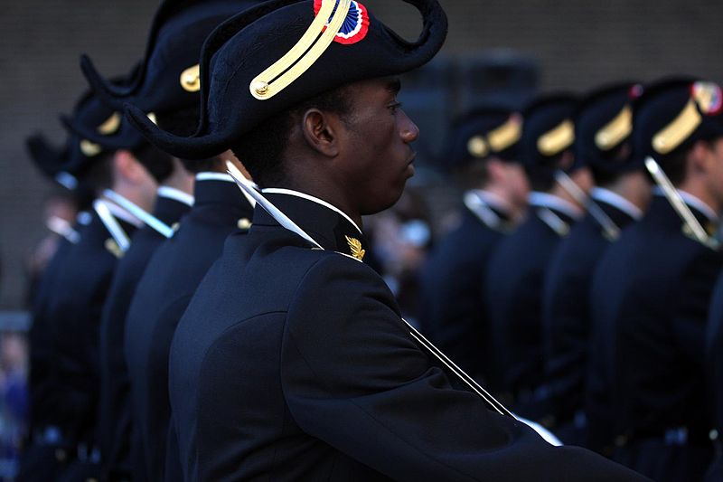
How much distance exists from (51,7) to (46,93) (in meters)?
0.82

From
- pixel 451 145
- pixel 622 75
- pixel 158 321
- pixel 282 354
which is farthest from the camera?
pixel 622 75

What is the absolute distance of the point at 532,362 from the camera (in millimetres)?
11680

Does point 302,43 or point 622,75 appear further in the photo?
point 622,75

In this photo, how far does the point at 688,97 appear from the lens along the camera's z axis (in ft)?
28.3

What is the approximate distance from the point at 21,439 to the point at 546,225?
9.10 feet

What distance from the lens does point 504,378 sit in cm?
1202

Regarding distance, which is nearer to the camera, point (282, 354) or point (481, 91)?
point (282, 354)

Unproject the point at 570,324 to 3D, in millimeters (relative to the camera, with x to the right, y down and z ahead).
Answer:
(881, 350, 10148)

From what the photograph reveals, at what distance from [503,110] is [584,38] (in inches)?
289

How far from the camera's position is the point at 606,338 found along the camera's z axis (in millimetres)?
8508

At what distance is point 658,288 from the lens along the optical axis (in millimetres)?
7973

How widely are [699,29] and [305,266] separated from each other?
17475 mm

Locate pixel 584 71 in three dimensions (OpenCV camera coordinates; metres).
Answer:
(1.99, -1.51, 21.56)

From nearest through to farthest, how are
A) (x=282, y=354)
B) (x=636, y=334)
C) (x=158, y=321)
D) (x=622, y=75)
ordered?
(x=282, y=354)
(x=158, y=321)
(x=636, y=334)
(x=622, y=75)

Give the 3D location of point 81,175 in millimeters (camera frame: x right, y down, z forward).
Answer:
(-1291, -300, 11125)

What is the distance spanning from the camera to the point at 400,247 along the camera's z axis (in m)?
17.2

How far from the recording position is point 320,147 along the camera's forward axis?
446 centimetres

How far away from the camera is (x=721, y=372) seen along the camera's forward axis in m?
6.66

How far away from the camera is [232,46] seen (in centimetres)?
457

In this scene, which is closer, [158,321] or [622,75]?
[158,321]

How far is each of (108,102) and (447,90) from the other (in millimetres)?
14968

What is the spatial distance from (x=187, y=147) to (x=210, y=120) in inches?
6.5
